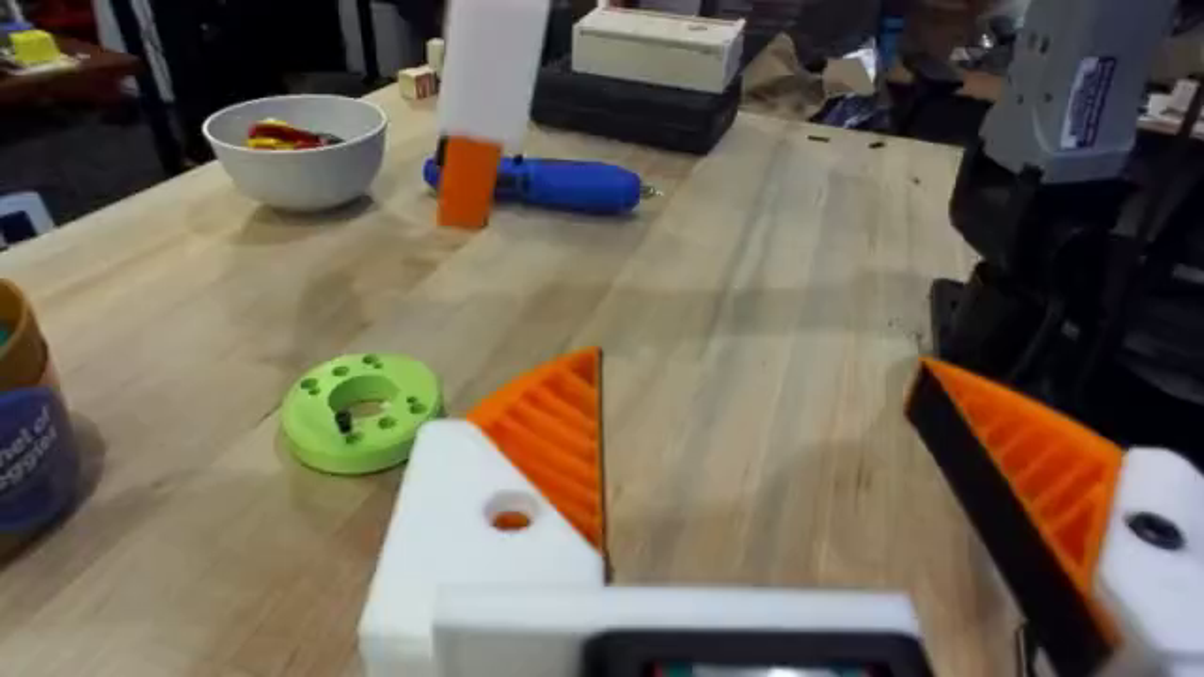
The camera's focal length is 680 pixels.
1. Hey, how wide's the round green disc at pixel (362,401)? Use millimeters.
Approx. 85 mm
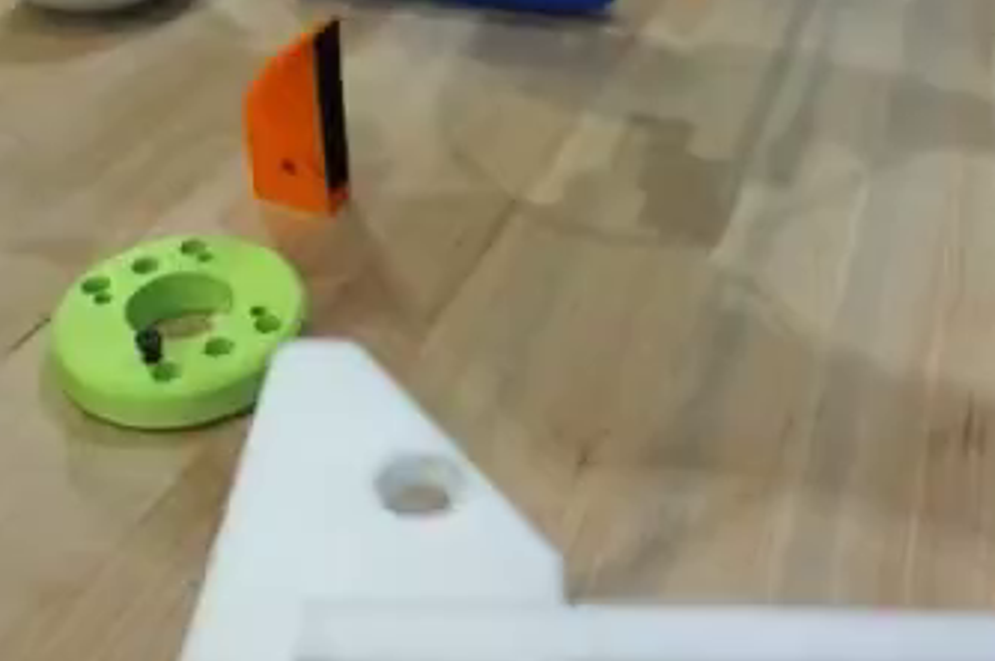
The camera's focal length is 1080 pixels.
2. Hey, how wide's the green disc? Use millimeters.
Approx. 85 mm
